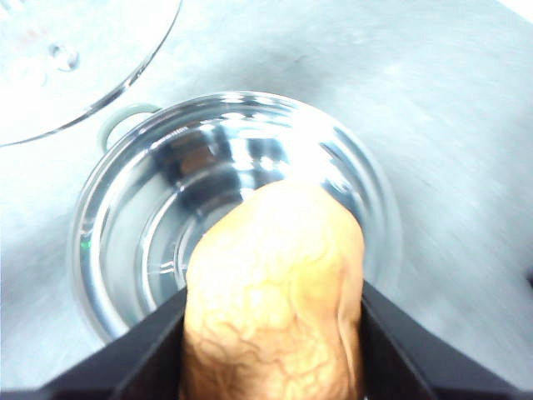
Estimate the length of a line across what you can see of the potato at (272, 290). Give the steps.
Physical span ≈ 4.4 cm
Opposite edges: (187, 289), (361, 292)
Apparent span = √((361 − 187)² + (292 − 289)²) = 174 px
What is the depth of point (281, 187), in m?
0.104
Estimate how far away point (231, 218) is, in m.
0.101
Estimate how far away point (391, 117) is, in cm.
47.8
